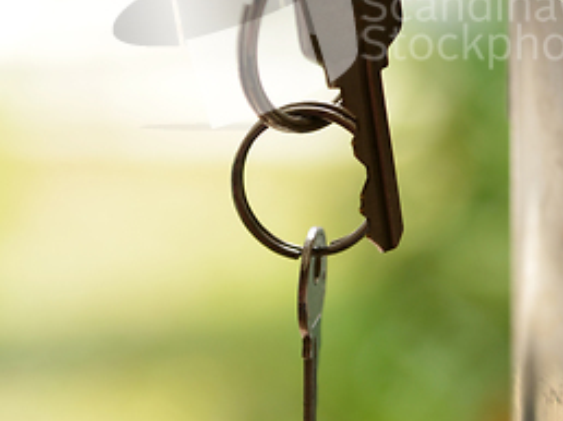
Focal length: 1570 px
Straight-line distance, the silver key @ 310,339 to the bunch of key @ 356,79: 1.8 inches.
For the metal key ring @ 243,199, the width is 0.9 inches.
